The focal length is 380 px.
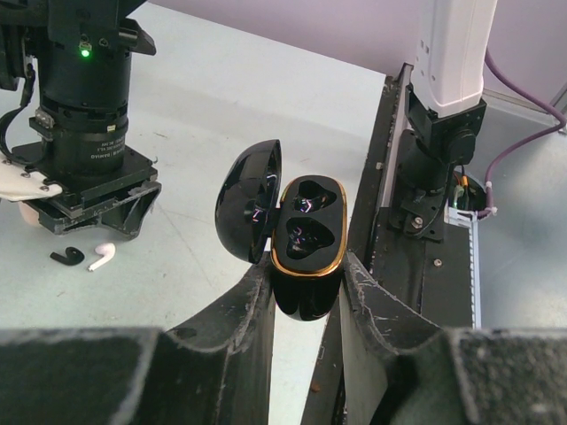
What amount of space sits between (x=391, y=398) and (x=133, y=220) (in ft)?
1.19

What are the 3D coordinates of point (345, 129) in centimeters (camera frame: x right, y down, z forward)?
(9.4, -12.5, 57.0)

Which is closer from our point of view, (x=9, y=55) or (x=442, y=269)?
(x=9, y=55)

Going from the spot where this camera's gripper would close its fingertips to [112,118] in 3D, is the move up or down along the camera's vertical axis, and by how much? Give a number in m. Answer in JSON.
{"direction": "up", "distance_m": 0.088}

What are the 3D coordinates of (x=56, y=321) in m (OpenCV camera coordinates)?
(-0.198, 0.096, 0.350)

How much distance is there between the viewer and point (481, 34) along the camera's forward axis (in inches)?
12.34

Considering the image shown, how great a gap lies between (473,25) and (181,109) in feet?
1.28

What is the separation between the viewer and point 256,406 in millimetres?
85

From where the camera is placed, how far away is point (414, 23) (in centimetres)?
65.4

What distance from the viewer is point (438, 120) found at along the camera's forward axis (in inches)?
14.87

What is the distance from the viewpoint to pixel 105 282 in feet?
1.24

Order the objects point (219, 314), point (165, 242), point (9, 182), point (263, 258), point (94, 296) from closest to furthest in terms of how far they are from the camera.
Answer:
1. point (219, 314)
2. point (263, 258)
3. point (9, 182)
4. point (94, 296)
5. point (165, 242)

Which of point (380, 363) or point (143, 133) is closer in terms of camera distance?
point (380, 363)

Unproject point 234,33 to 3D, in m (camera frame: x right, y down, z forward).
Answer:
(-0.088, -0.327, 0.703)

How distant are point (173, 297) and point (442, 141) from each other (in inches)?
12.62

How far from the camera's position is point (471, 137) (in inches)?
15.21

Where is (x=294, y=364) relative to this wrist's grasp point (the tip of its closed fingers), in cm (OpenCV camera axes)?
(0.0, 12.1, 19.9)

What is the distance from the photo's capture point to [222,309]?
0.09 metres

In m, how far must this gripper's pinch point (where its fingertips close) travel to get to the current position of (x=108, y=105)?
0.21

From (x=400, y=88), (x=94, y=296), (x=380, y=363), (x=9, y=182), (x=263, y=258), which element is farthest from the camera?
(x=400, y=88)

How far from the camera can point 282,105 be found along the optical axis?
0.59m

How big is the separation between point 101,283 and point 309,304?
0.32 meters

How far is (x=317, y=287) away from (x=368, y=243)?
1.133 ft

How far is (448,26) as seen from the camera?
0.31m

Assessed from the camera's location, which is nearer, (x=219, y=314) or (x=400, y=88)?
(x=219, y=314)

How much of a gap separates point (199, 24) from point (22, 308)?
557 millimetres

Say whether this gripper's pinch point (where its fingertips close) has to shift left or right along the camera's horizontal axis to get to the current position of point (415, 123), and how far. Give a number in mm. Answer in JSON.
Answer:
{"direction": "right", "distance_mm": 141}
